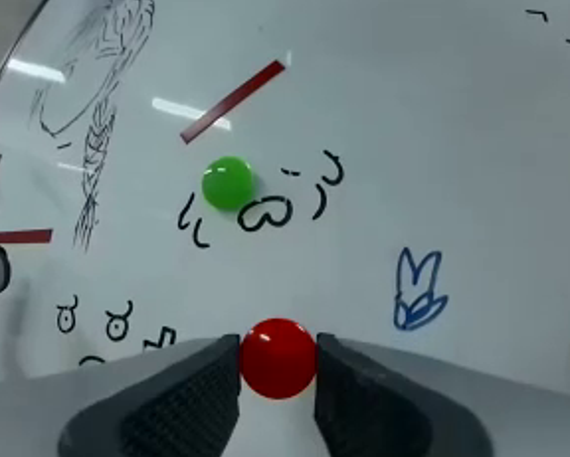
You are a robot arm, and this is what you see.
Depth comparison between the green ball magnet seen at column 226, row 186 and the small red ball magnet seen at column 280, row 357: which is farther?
green ball magnet

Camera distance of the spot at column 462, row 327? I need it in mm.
121

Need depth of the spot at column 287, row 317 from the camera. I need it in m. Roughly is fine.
0.14

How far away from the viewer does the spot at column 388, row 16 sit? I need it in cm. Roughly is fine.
16

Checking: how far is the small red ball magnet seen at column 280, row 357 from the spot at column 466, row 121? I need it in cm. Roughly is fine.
15

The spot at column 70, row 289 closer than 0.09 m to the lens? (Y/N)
N

